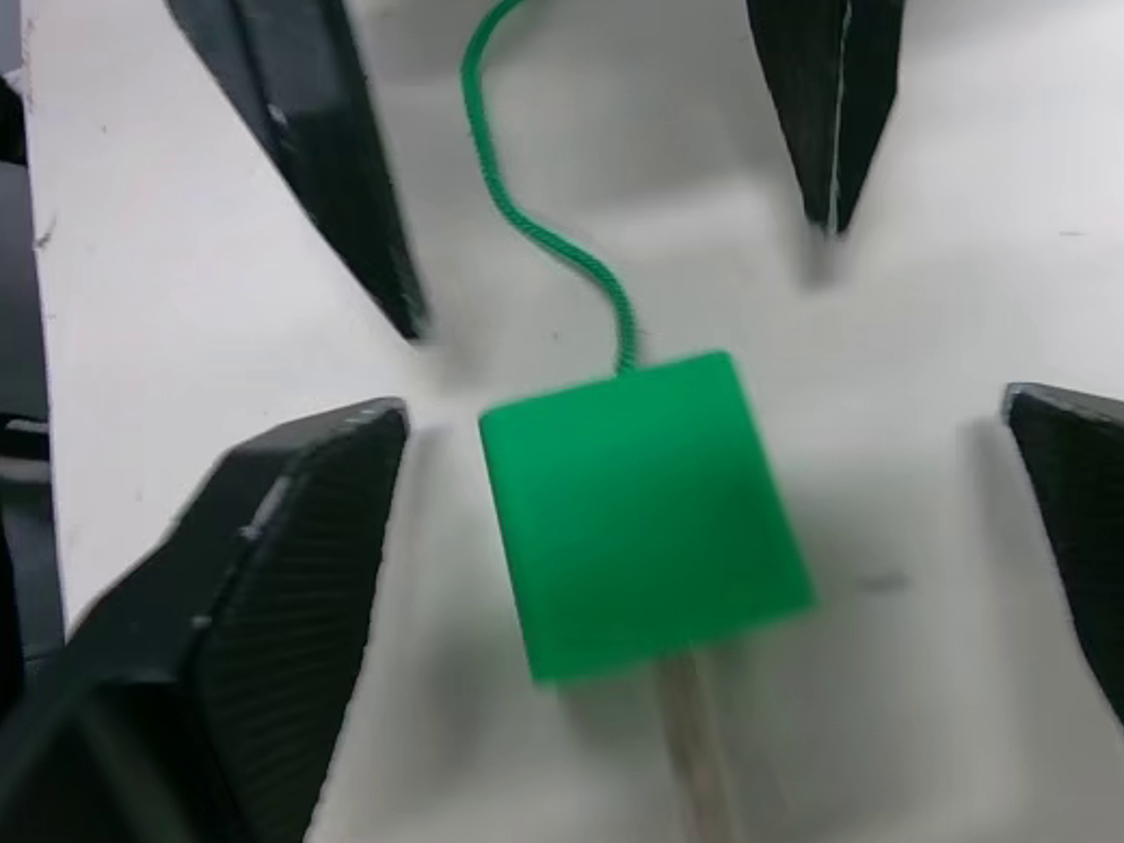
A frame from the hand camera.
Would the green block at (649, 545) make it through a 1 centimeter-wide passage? No
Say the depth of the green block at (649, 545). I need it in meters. 0.085
